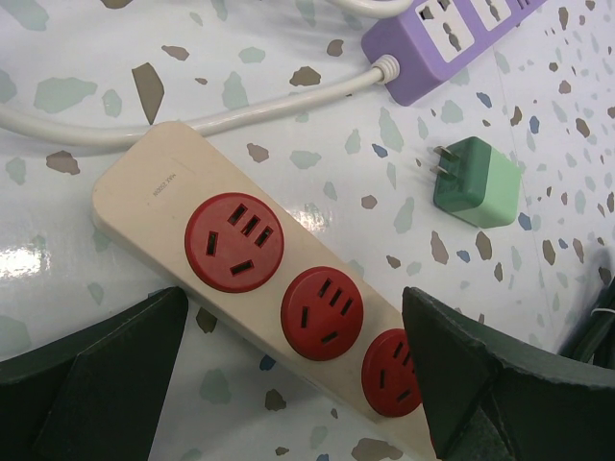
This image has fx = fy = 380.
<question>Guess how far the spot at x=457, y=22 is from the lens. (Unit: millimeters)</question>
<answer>I'd say 211 mm.</answer>
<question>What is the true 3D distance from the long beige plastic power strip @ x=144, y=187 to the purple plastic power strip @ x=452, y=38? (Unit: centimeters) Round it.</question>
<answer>Somewhere around 18 cm.</answer>
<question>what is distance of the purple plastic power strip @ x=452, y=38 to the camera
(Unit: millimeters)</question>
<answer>The purple plastic power strip @ x=452, y=38 sits about 207 mm away.</answer>
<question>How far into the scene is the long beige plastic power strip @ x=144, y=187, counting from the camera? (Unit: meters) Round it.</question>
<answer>About 0.12 m from the camera.</answer>
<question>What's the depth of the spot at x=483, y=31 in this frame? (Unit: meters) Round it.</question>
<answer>Somewhere near 0.22 m.</answer>
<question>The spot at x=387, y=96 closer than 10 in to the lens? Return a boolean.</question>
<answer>True</answer>
